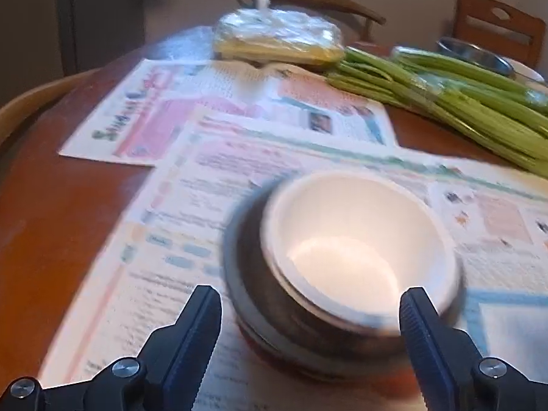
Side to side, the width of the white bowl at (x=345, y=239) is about 11.0 cm.
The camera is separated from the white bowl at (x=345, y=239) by 24.4 cm.
